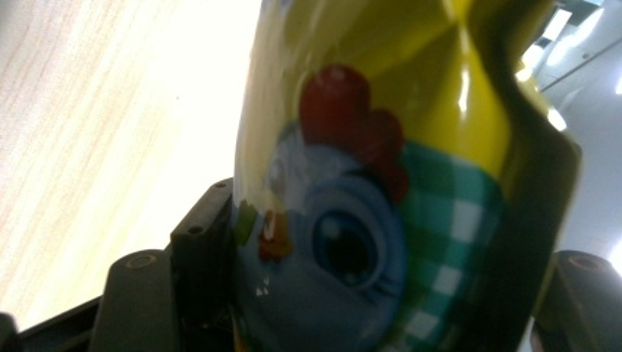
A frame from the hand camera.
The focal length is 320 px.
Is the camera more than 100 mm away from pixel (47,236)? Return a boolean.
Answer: True
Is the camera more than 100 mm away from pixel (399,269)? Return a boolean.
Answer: False
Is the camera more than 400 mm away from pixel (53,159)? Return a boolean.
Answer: False
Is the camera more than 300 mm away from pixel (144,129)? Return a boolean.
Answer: False
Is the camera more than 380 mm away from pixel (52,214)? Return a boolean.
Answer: False
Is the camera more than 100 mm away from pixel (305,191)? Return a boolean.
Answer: False
